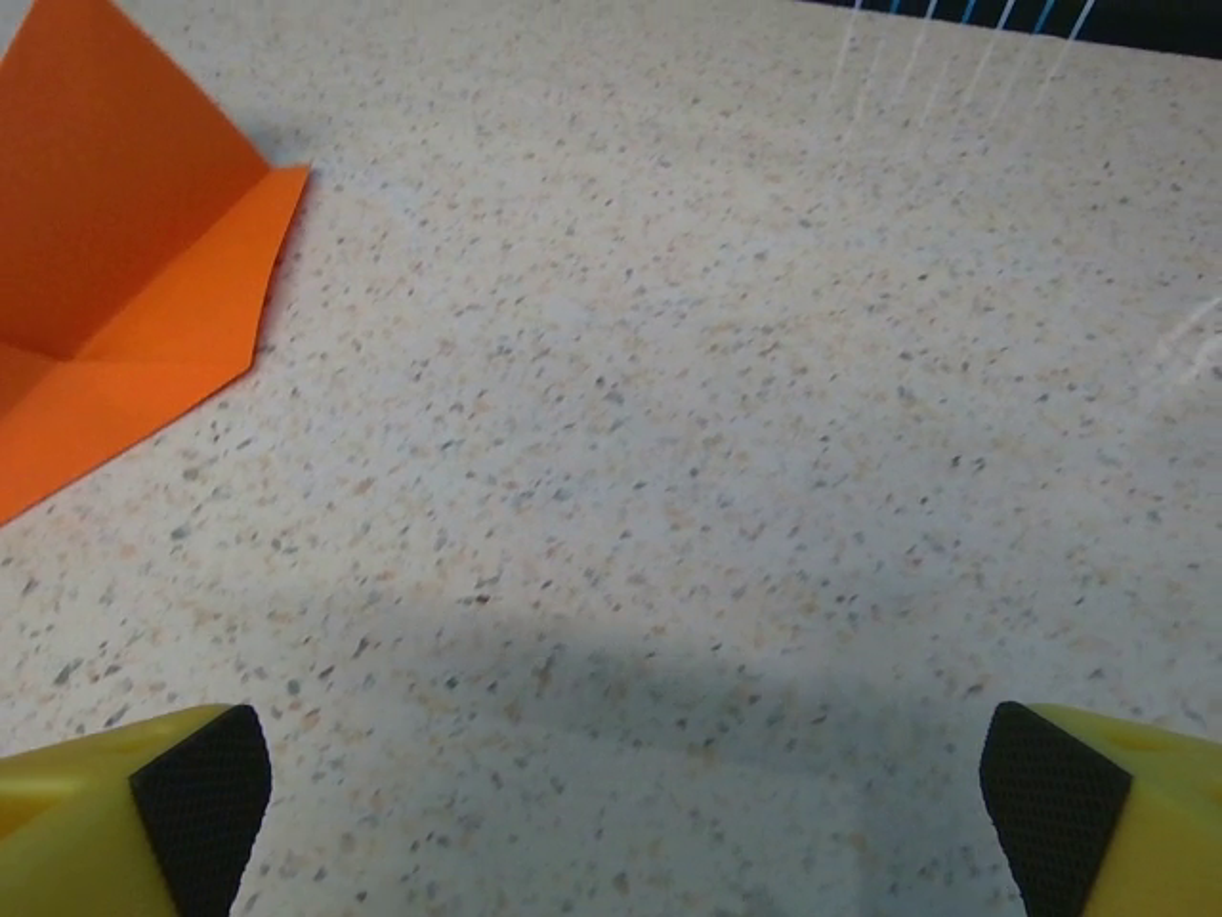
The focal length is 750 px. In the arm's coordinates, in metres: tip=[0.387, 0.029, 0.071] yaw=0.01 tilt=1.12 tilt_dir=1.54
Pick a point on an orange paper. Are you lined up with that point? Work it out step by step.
Orange paper: at (146, 218)
Going straight down, the gripper lands at: (601, 846)
Offset right in the image ≈ -0.137 m
Offset up in the image ≈ 0.163 m
Image right, in the arm's axes = (cos(yaw), sin(yaw)) = (cos(0.01), sin(0.01)) = (1.000, 0.010)
Image up, in the arm's axes = (-sin(yaw), cos(yaw)) = (-0.010, 1.000)
Move = offset right × image right + offset up × image up = -0.137 × (1.000, 0.010) + 0.163 × (-0.010, 1.000) = (-0.139, 0.162) m
Goal = tip + move = (0.387, 0.029) + (-0.139, 0.162) = (0.248, 0.191) m
Distance to move = √((-0.139)² + 0.162²) = 0.213 m
Lined up (within 0.02 m)? 0.213 ≥ 0.02, so no
